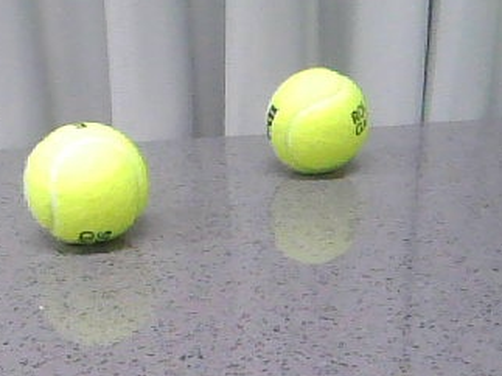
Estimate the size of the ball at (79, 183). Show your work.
Physical size ≈ 7.1 cm
Opposite edges: (24, 183), (148, 183)
Size in pixels = 148 - 24 = 124 px
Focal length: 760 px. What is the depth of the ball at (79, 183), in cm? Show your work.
Depth = focal length × physical size / size in pixels = 760 × 7.1 / 124 = 43.5 cm
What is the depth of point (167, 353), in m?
0.33
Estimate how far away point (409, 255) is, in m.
0.40
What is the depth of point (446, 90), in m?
0.64
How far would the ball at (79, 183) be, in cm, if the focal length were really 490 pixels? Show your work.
Depth = focal length × physical size / size in pixels = 490 × 7.1 / 124 = 28.1 cm
